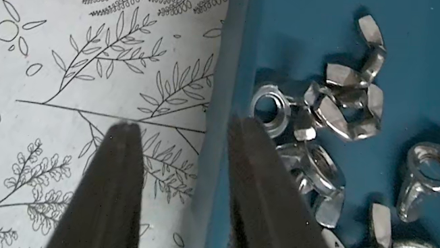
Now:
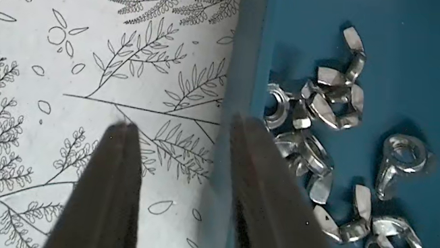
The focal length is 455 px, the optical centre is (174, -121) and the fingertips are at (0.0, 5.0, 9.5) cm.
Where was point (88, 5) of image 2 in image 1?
out of view
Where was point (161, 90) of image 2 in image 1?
[135, 94]
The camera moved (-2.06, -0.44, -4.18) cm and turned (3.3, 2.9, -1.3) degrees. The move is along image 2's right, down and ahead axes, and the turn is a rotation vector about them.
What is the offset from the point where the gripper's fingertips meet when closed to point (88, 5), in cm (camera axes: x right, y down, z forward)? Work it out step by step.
In image 1: out of view, so can't triangulate
Depth ~ 22.1 cm
Right of the camera ~ -4.2 cm
Down from the camera ~ 5.7 cm
From the fingertips = (right, down, depth) - fingertips = (-4.2, 5.7, 22.1) - (0.0, 5.0, 9.5) = (-4.2, 0.7, 12.6) cm
Between the fingers? no
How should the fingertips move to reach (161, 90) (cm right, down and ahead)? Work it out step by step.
In image 1: (135, 94)
Lens distortion: small
Corrected for the turn = (135, 94) rotated by (-3.3, -2.9, 1.3) degrees = (105, 127)
Disparity in x = 105 - 161 = -56 px
Pixels from centre = 105 - 174 = -69 px
Depth = (focal length * move right - pixels from centre * move ahead) / disparity = (455 * (-2.06) - (-69) * (-4.18)) / (-56) = (-937.3 - 288.42) / (-56) = -1225.72 / (-56) = 21.9 cm
Right of the camera ~ -0.6 cm
Down from the camera ~ 9.5 cm
From the fingertips = (right, down, depth) - fingertips = (-0.6, 9.5, 21.9) - (0.0, 5.0, 9.5) = (-0.6, 4.5, 12.4) cm
Between the fingers? no
